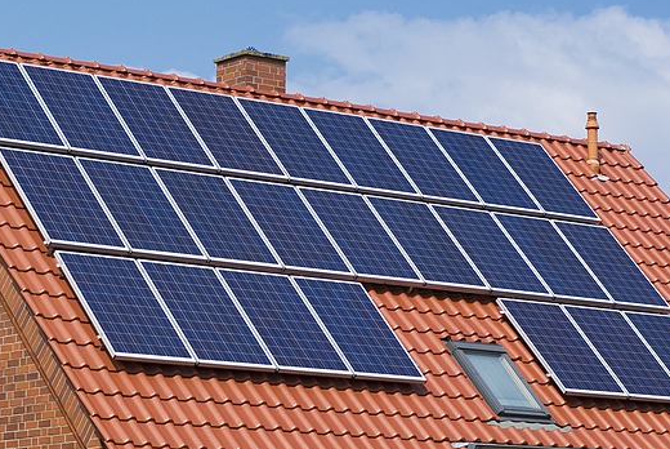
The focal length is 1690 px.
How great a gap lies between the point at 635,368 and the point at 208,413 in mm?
6152

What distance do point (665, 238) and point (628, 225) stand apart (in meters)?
0.76

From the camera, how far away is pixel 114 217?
1762cm

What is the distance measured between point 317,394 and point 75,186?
11.1ft

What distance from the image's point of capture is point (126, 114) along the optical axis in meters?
19.7

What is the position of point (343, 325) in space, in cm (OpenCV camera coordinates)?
(9, 108, 1802)

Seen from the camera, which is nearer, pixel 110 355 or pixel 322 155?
pixel 110 355

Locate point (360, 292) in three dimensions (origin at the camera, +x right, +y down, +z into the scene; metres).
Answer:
(0.28, 0.75, 18.68)

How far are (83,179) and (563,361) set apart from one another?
19.4ft

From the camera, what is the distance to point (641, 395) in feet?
64.8

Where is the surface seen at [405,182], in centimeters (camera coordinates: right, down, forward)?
(87, -52, 2117)

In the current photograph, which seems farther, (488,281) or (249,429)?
(488,281)

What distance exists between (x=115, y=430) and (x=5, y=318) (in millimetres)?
2423

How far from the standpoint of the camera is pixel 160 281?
1696 centimetres

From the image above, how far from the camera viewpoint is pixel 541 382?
19.4 meters

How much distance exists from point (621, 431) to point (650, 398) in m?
0.70

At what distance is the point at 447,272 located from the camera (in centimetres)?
1998

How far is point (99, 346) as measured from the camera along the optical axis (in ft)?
53.5

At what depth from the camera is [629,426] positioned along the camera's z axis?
64.1ft

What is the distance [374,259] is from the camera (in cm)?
1936

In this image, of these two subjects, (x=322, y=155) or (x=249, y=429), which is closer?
(x=249, y=429)

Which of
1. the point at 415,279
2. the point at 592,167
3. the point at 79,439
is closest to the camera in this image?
the point at 79,439

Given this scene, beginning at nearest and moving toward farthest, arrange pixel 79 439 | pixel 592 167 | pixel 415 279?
pixel 79 439 → pixel 415 279 → pixel 592 167
